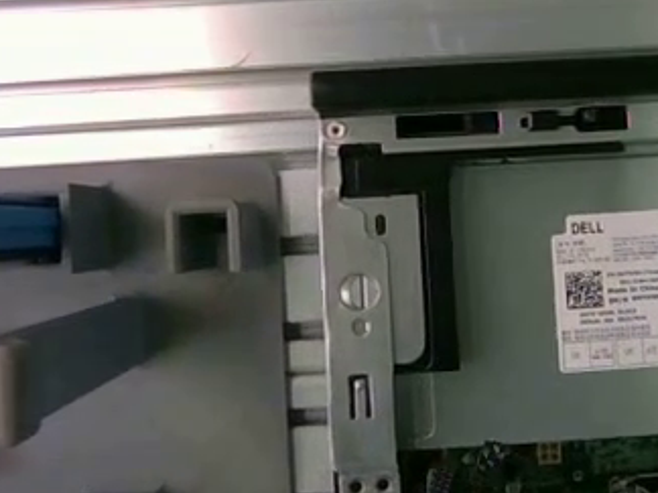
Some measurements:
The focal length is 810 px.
<question>Find the depth of point [346, 92]. [centimeters] Roughly is fine. Number only.</question>
<answer>20</answer>
<question>At what distance from the camera does point [494, 110] appear in centimeters? Roughly is fine. Number only.</question>
<answer>20</answer>
<question>How far does the camera sit from point [25, 25] in centimeters? Roughly is fine. Number only.</question>
<answer>39</answer>
<question>Please tell me the depth of point [510, 3] as seen from the camera. [centimeters] Roughly is fine. Number only.</question>
<answer>36</answer>
<question>Need depth of point [157, 276] from the camera. [centimeters] Roughly is fine. Number only.</question>
<answer>38</answer>
